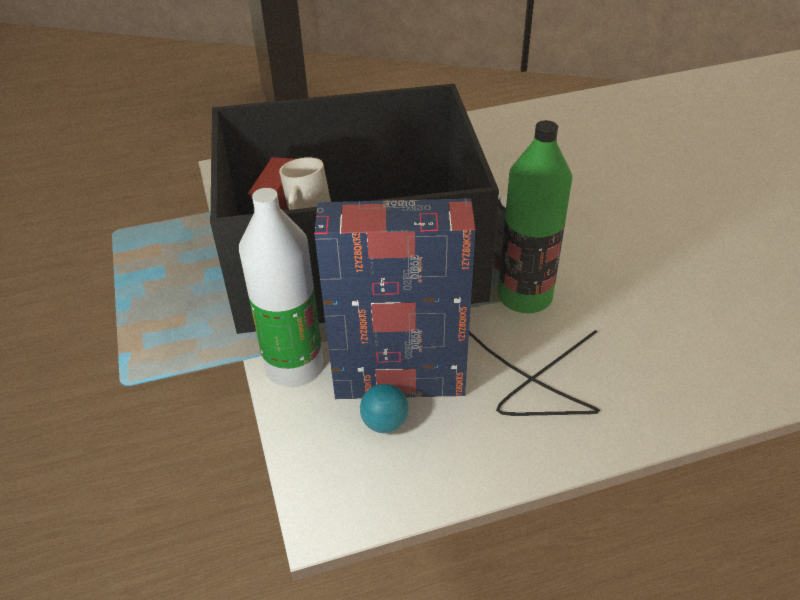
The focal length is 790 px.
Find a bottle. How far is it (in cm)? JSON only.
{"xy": [534, 223], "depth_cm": 111.8}
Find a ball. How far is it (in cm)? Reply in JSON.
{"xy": [384, 408], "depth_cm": 104.4}
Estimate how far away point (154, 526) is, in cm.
191.1
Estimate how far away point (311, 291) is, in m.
1.059
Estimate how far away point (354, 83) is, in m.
3.400
